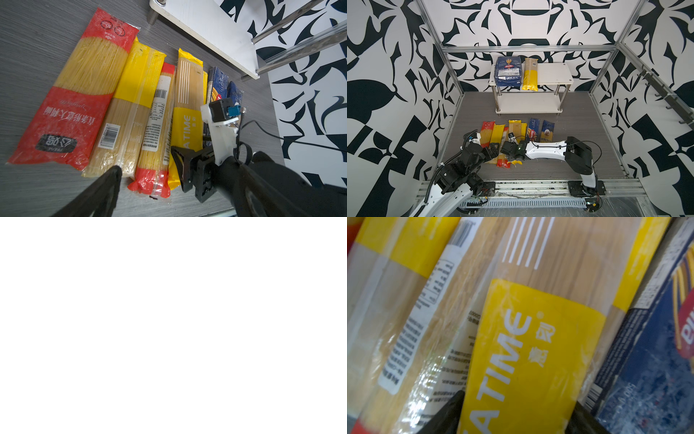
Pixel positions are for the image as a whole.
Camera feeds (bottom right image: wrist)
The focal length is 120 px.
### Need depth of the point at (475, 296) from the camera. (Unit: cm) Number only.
8.7

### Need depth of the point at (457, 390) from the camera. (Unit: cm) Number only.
8.9

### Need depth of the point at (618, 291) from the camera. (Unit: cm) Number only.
9.7

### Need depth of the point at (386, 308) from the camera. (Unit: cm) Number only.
9.1

